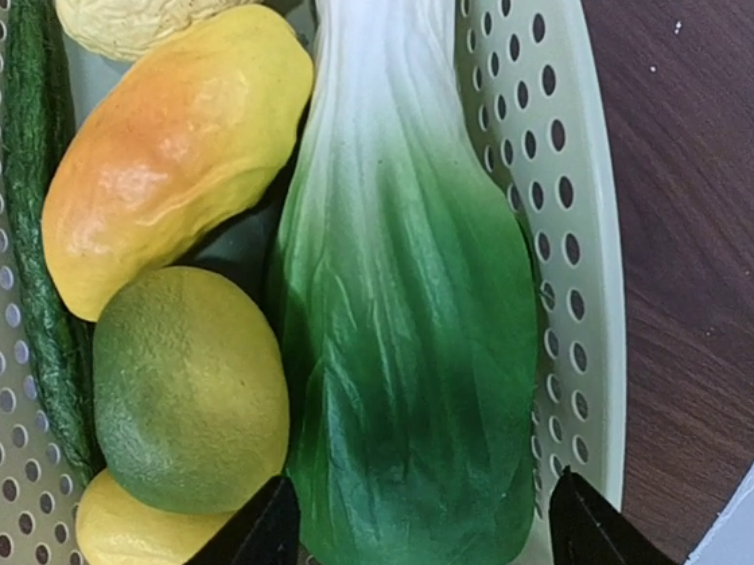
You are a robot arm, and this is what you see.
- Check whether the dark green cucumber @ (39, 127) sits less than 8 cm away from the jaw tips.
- no
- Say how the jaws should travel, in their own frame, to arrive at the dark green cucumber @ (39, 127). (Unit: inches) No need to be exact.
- left 6 in, up 3 in and forward 3 in
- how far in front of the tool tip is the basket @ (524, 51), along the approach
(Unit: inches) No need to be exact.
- 3 in
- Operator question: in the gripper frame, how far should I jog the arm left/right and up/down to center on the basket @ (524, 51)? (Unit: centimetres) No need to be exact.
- right 3 cm and up 9 cm
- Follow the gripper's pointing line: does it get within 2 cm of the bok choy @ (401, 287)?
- no
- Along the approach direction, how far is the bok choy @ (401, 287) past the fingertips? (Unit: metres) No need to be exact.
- 0.04 m
